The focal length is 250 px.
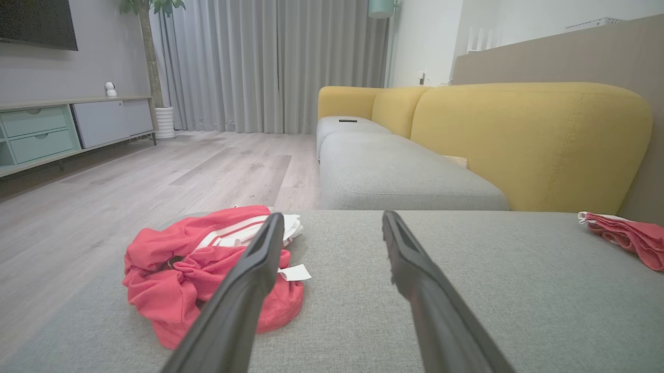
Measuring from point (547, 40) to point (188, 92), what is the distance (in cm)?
396.5

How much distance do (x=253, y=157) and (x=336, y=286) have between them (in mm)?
2279

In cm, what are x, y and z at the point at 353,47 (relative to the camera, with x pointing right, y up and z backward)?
(29.4, 210.9, -350.8)

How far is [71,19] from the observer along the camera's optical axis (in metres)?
1.87

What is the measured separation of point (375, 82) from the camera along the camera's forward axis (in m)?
3.70

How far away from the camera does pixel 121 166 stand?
1.97 metres

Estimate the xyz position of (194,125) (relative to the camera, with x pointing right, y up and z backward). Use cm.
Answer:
(-204.1, 107.2, -371.4)

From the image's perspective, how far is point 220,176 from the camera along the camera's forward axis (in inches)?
72.61

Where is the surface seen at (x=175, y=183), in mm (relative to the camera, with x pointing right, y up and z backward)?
(-1055, 95, -1685)

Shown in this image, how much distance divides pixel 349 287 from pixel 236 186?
5.021ft

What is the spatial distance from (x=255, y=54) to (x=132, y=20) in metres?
1.40

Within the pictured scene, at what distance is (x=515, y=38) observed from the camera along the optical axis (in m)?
1.53

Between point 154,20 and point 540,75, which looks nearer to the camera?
point 540,75

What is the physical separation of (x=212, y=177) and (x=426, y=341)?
197.1 centimetres

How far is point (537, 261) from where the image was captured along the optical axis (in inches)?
14.30

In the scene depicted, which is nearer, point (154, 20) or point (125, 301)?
point (125, 301)

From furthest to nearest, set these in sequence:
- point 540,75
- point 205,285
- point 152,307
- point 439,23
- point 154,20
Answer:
point 154,20
point 439,23
point 540,75
point 205,285
point 152,307

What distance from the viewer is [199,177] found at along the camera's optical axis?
1.80m

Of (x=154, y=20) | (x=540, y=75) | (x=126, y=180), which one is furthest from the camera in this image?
(x=154, y=20)

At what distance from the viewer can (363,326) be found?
0.856 ft

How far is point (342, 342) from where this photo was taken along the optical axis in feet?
0.81

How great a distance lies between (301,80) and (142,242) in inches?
148.10

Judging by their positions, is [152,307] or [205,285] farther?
[205,285]
